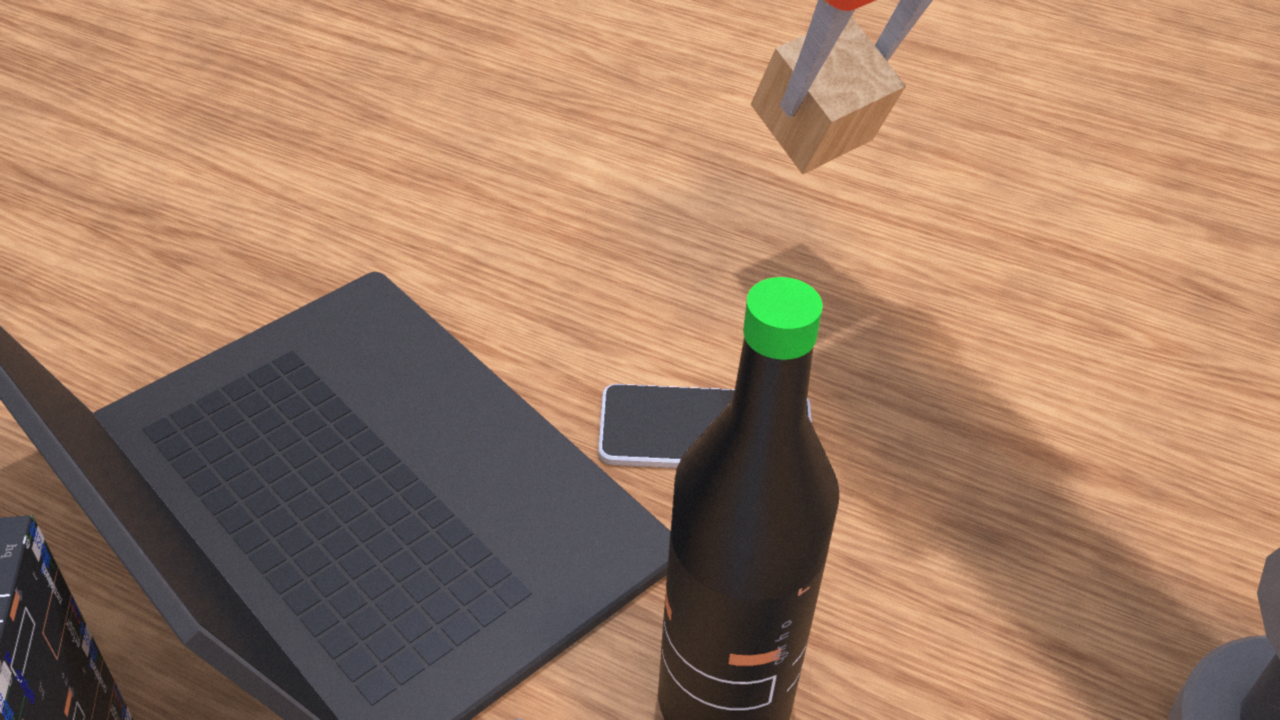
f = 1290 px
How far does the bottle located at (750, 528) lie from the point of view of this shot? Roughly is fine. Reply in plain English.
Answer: 56 centimeters, roughly.
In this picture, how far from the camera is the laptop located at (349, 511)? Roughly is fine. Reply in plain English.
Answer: Estimated at 79 centimeters.
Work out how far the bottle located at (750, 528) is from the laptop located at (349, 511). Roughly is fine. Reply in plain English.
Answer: I'd say 32 centimeters.
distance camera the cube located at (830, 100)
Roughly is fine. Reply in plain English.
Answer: I'd estimate 82 centimeters.
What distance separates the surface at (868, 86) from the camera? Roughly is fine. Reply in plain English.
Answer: 83 centimeters or so.
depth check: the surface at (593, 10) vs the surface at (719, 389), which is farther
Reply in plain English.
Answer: The surface at (593, 10) is more distant.
